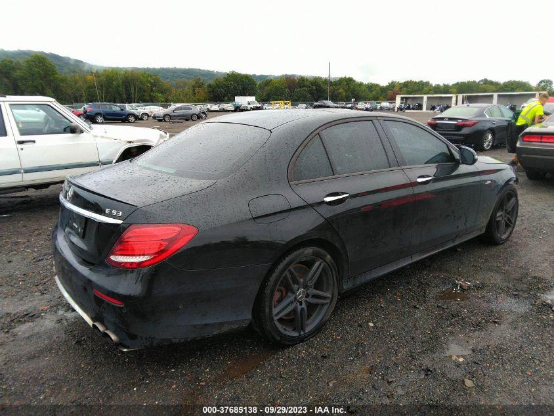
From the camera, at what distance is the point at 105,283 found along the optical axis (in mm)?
2262

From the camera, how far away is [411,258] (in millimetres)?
3556

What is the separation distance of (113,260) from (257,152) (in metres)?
1.15

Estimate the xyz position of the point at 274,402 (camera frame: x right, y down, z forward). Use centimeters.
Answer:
(-1, 113, 230)

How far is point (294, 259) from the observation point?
265 cm

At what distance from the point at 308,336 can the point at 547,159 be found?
6707 mm

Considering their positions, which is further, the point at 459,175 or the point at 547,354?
the point at 459,175

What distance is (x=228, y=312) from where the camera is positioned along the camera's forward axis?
95.8 inches

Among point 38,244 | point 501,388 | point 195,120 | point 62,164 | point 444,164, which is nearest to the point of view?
point 501,388

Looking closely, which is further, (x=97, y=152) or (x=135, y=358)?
(x=97, y=152)

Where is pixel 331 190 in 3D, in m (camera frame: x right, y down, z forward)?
(0.40, -0.12, 2.87)

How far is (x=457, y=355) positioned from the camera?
2.73 m

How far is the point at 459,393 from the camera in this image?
2.38m

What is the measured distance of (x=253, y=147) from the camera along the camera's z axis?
9.15 ft

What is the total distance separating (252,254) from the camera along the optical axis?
243cm

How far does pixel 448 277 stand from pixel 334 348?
68.6 inches

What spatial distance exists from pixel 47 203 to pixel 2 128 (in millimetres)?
1541

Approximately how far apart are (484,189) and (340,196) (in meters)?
2.22

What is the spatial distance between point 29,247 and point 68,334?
227 centimetres

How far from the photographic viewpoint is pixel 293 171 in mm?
2760

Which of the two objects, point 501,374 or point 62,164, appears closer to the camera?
point 501,374

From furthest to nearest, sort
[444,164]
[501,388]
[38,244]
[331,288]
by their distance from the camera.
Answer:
1. [38,244]
2. [444,164]
3. [331,288]
4. [501,388]

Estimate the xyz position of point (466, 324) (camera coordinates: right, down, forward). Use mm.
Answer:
(1488, 918, 3112)
